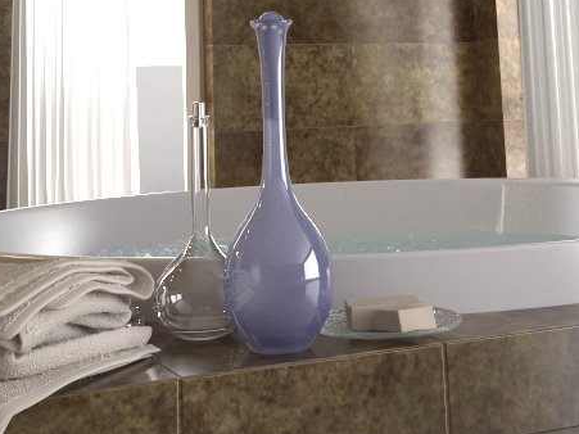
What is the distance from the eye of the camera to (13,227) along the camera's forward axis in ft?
9.04

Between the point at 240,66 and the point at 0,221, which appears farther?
the point at 240,66

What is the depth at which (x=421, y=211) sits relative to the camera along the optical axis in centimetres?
325

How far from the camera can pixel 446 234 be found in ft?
10.1

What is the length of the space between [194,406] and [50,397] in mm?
159

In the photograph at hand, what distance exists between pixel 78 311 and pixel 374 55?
3.75 meters

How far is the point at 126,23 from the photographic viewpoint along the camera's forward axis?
4.44m

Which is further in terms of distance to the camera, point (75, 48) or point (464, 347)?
point (75, 48)

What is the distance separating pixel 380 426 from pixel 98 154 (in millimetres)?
3186

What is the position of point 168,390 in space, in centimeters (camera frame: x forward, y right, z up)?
(131, -13, -18)

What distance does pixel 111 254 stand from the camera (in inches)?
113

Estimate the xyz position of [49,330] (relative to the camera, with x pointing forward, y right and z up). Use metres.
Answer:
(1.23, -0.25, -0.11)

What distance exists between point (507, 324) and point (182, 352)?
1.39 feet

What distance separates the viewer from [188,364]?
1.38 meters

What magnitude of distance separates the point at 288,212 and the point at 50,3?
3.18 metres

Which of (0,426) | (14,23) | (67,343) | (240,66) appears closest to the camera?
(0,426)

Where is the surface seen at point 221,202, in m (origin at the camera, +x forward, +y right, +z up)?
(3.25, -0.19, 0.05)

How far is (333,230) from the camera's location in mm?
3263

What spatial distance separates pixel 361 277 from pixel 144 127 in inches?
224

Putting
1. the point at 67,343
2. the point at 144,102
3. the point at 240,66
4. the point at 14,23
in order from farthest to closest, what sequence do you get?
the point at 144,102, the point at 240,66, the point at 14,23, the point at 67,343

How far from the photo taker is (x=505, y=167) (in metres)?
4.96

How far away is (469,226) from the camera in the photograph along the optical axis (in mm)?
3172

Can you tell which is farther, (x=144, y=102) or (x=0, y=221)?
(x=144, y=102)
